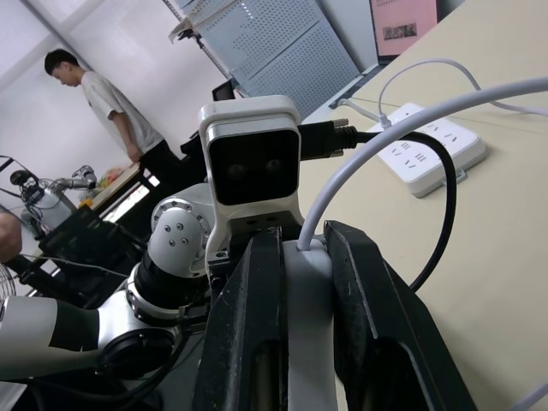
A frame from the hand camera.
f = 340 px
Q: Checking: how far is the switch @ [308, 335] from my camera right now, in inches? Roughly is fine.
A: Around 3 in
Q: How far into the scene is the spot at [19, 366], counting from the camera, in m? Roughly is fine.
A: Around 0.27 m
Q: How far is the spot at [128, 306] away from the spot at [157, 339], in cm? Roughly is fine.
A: Around 4 cm
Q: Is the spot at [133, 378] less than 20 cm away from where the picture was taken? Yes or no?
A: No
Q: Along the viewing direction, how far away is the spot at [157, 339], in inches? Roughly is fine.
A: Around 11 in
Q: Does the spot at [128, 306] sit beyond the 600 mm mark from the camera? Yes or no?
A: No
